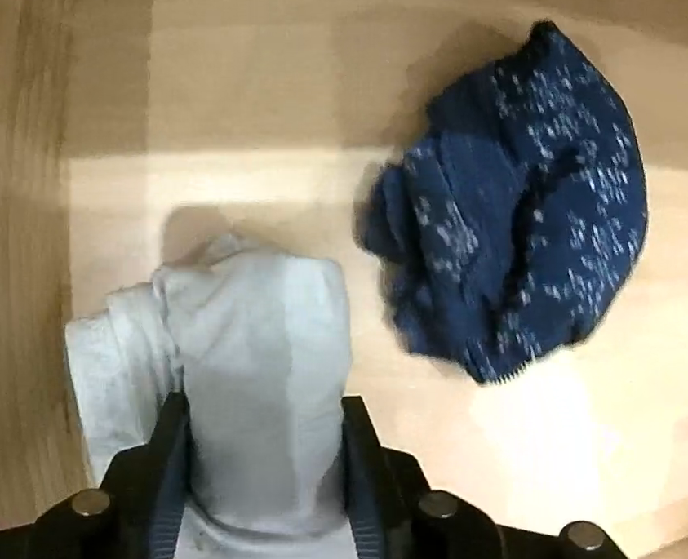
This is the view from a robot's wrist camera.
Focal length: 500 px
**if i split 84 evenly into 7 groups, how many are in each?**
there'd be 12 in each group.

**what is distance of the spot at <188, 143> to the camera
Answer in metres. Roughly is fine.**
0.14

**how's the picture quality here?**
it's a bit soft and grainy, with a bright glare patch and some shadows on the surface.

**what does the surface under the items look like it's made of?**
it looks like pale, light brown wood.

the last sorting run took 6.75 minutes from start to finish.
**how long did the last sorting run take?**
6.75 minutes

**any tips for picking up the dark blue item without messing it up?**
grip it gently around its bunched middle so it doesn't come unfolded.

